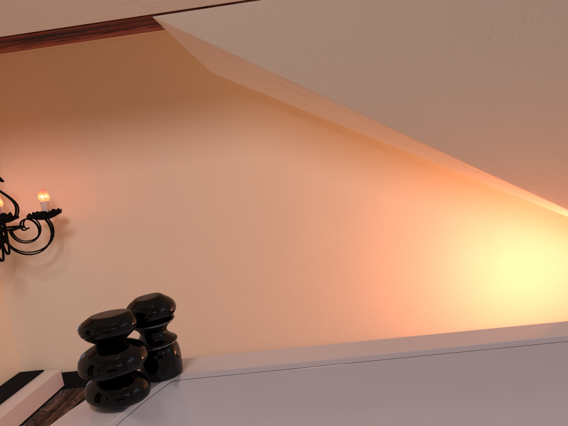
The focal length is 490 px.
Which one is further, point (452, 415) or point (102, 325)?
point (452, 415)

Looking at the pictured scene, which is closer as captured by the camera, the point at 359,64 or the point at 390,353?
the point at 390,353

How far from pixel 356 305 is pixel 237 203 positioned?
0.88 m

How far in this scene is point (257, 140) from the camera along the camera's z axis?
2.64 metres

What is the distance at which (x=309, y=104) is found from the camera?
5.81ft

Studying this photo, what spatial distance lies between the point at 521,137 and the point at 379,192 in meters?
1.08

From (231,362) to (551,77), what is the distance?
123 centimetres

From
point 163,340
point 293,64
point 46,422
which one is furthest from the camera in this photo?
point 46,422

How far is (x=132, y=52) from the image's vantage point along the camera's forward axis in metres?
2.62

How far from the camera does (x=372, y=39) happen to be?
1355 millimetres

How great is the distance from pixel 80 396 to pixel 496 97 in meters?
2.60

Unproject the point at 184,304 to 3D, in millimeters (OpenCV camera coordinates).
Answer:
(-566, 409, 2809)

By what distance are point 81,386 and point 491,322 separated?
2401mm

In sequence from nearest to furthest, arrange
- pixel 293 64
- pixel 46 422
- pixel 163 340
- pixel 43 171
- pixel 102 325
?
pixel 102 325, pixel 163 340, pixel 293 64, pixel 46 422, pixel 43 171

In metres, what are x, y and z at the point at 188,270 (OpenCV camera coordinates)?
(-0.54, 0.21, 2.77)

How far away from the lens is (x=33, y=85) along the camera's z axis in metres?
2.67

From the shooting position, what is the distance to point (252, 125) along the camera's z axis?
8.63 ft

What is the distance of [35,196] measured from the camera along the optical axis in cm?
275

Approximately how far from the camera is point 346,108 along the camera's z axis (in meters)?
1.52

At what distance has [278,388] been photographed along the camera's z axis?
1219 mm

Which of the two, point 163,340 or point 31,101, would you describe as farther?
point 31,101

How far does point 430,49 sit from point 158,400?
117 centimetres

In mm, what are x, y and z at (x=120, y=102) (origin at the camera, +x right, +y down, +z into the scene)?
(-885, -703, 2652)
